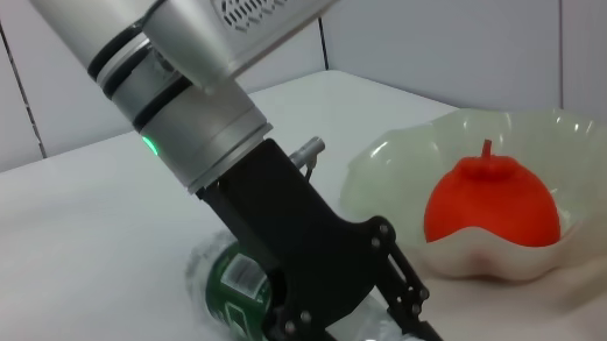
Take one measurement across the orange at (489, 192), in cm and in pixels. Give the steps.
Physical span: about 7.6 cm
Endpoints: (434, 189), (551, 196)
Apparent span = sqrt((551 - 434)^2 + (196 - 189)^2) = 117 px
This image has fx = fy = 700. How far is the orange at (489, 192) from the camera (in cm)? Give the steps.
Depth = focal length * physical span / apparent span = 700 * 7.6 / 117 = 45.5 cm
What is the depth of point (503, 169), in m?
0.478
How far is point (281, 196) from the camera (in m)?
0.339
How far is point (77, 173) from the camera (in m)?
0.795
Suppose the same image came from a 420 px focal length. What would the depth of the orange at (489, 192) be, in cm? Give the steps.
Depth = focal length * physical span / apparent span = 420 * 7.6 / 117 = 27.3 cm
